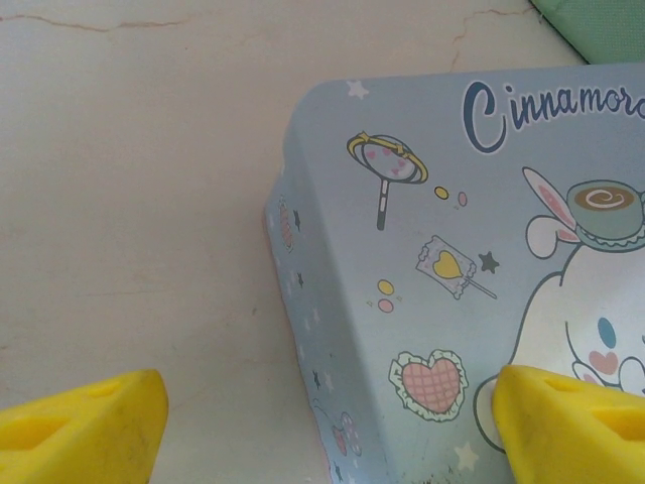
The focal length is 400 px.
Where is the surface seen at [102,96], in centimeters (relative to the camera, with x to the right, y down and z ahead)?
(-8.9, -5.8, 15.8)

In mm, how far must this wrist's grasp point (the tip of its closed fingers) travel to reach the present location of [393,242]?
38

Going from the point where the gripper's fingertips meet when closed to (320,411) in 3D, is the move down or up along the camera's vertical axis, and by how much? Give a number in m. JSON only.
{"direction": "down", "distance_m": 0.022}

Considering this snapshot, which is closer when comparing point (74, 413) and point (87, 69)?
point (74, 413)

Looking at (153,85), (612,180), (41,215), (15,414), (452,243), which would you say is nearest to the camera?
(15,414)

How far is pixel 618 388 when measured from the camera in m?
0.10

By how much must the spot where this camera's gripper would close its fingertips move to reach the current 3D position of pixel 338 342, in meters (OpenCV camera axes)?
(0.002, -0.010, 0.005)

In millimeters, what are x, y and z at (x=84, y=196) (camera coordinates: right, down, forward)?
(-89, -17, 146)

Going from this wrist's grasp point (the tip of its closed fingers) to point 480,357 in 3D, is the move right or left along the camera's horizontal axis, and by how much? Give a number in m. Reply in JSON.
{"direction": "right", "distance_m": 0.035}

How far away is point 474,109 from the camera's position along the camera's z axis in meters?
0.11

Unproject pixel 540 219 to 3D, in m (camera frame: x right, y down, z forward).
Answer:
(0.060, -0.006, 0.109)

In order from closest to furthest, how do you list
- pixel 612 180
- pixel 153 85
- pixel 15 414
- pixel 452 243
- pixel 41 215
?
1. pixel 15 414
2. pixel 452 243
3. pixel 612 180
4. pixel 41 215
5. pixel 153 85

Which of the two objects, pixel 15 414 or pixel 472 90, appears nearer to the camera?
pixel 15 414

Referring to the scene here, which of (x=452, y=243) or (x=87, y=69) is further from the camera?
(x=87, y=69)

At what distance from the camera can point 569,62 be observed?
24.9 centimetres

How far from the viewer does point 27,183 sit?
0.14 metres

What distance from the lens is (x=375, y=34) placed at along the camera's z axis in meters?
0.21

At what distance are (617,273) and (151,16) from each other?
7.96 inches

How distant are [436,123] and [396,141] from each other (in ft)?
0.05

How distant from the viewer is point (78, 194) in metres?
0.15

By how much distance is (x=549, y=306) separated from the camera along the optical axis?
0.334 ft

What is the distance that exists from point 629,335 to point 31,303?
18.3 cm

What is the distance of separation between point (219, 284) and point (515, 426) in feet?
0.35

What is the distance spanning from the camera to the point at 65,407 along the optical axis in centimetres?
7.2

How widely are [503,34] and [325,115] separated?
0.20 meters

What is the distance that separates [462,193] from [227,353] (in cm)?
9.9

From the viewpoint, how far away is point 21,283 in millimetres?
133
